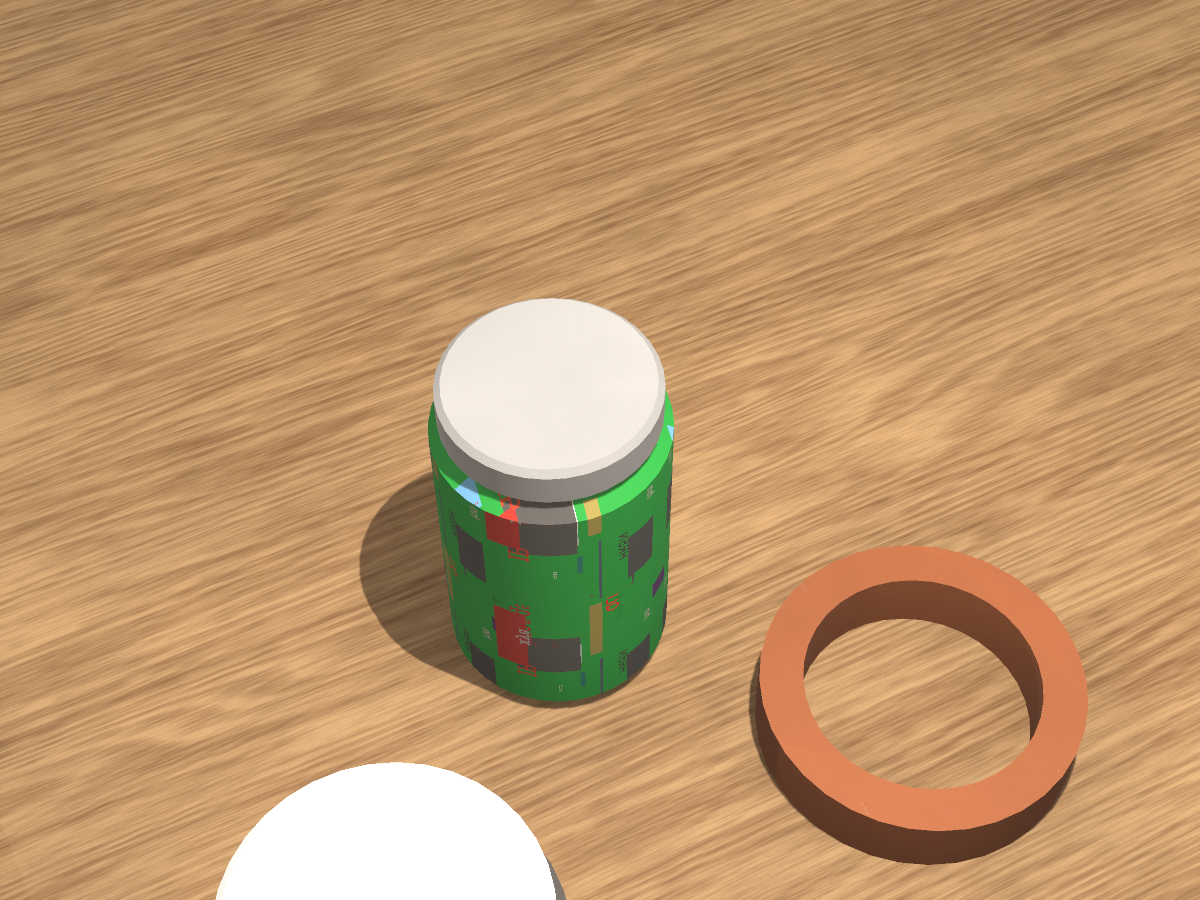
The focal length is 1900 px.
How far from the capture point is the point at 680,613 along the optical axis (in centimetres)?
64.7

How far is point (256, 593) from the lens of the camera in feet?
2.141

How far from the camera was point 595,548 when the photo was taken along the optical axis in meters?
0.552

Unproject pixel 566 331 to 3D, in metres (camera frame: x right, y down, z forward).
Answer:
(-0.010, -0.035, 0.555)

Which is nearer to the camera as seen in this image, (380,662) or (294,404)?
(380,662)

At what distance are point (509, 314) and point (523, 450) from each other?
1.99 inches

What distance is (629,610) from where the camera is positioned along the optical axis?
591 millimetres

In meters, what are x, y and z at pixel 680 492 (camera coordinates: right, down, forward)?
(0.029, 0.015, 0.677)

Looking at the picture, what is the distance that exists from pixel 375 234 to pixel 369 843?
35.1 centimetres

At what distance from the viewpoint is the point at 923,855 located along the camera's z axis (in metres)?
0.586

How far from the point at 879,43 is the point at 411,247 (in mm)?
229

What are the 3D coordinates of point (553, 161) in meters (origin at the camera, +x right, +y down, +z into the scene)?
(-0.019, -0.118, 0.778)

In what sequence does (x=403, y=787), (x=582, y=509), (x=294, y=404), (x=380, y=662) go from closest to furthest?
(x=403, y=787) < (x=582, y=509) < (x=380, y=662) < (x=294, y=404)

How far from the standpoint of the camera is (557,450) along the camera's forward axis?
52.9cm

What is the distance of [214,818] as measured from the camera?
23.70 inches

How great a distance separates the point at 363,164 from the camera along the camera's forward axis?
2.550 feet

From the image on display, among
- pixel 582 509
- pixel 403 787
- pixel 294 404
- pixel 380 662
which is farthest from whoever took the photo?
pixel 294 404

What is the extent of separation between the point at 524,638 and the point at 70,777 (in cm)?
15.6

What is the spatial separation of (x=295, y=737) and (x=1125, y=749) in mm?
270

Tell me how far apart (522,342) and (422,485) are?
0.140 meters

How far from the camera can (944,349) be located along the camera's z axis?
716mm

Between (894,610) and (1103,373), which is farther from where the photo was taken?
(1103,373)
